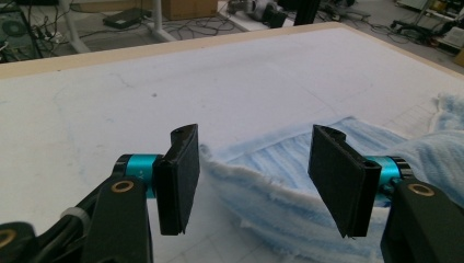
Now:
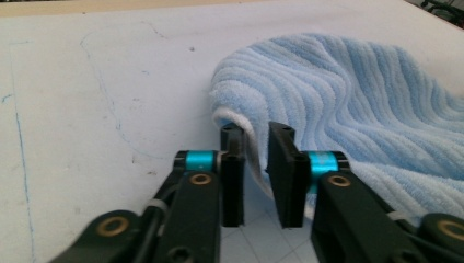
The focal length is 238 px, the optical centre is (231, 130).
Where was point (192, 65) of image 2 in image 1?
[152, 110]
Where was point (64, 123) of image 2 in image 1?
[32, 172]
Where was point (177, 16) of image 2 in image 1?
[144, 66]
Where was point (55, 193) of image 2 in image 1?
hidden
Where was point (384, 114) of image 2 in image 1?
hidden
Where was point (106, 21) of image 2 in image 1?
[79, 76]
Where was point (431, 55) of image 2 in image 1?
[375, 80]
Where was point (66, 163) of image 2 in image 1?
[31, 209]
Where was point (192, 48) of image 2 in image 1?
[154, 94]
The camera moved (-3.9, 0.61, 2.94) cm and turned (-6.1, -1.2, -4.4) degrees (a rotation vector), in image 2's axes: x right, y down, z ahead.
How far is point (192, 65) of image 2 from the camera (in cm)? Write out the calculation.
In image 1: (152, 110)
Lens distortion: small
Without the rotation = (152, 110) rotated by (6.1, 1.2, 4.4) degrees = (159, 78)
Shift in x = 159 − 192 = -33 px
Pixels from centre = 159 − 231 = -72 px
Depth = (focal length × move right − pixels from centre × move ahead) ÷ shift = (238 × (-3.9) − (-72) × 2.94) ÷ (-33) = (-928.2 − (-211.68)) ÷ (-33) = -716.52 ÷ (-33) = 21.7 cm
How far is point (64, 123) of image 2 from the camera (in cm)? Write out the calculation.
In image 1: (32, 172)
Lens distortion: small
Without the rotation = (32, 172) rotated by (6.1, 1.2, 4.4) degrees = (41, 131)
Shift in x = 41 − 64 = -23 px
Pixels from centre = 41 − 231 = -190 px
Depth = (focal length × move right − pixels from centre × move ahead) ÷ shift = (238 × (-3.9) − (-190) × 2.94) ÷ (-23) = (-928.2 − (-558.6)) ÷ (-23) = -369.6 ÷ (-23) = 16.1 cm
